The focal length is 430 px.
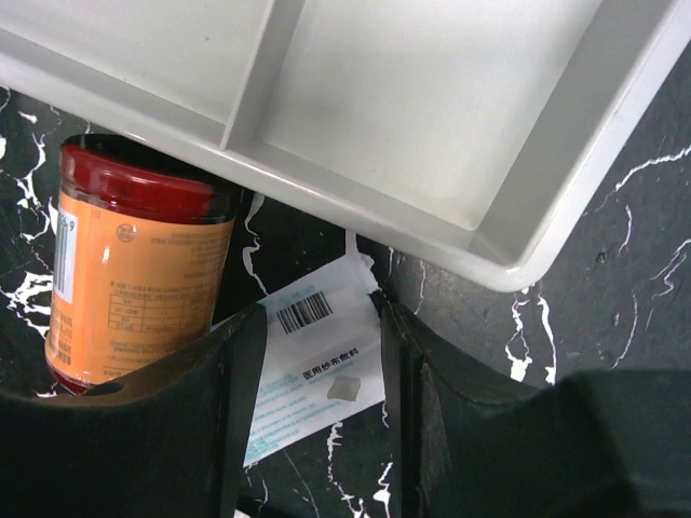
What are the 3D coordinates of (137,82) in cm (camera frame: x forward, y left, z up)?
(12.4, 6.2, 5.3)

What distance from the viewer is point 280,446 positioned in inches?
6.75

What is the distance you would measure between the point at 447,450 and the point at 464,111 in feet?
0.33

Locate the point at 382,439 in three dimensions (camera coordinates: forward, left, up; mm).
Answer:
(172, -15, -72)

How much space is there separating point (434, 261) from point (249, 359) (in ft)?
0.18

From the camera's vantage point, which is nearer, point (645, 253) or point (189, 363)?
point (189, 363)

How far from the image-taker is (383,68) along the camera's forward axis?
12.4cm

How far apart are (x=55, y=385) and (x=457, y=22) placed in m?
0.19

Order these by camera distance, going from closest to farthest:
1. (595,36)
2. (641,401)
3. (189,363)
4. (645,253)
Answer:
(641,401)
(189,363)
(595,36)
(645,253)

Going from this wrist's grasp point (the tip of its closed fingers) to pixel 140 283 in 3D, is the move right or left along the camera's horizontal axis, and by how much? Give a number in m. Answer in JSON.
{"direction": "left", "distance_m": 0.042}

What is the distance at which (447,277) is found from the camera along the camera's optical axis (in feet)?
0.49

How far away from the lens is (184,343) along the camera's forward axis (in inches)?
4.61

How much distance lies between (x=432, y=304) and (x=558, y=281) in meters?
0.04

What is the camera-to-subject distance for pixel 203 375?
82mm

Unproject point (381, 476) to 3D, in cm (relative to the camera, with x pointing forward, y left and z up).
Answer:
(17.9, -1.5, -9.0)

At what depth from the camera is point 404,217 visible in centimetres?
11.5

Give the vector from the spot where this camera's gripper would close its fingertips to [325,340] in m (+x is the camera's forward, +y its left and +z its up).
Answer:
(0.005, -0.001, -0.011)

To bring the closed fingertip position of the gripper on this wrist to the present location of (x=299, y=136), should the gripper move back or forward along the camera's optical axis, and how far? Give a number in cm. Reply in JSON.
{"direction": "back", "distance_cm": 1.9}

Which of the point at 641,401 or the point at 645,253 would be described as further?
the point at 645,253

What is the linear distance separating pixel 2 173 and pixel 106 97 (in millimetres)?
68

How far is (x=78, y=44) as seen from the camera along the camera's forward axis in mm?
121

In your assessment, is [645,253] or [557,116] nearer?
[557,116]

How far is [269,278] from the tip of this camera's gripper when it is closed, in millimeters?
22

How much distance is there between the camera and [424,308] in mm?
152

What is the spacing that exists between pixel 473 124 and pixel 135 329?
0.367 ft

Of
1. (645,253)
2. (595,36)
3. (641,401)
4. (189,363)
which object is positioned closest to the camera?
(641,401)

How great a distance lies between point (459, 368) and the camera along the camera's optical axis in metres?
0.09
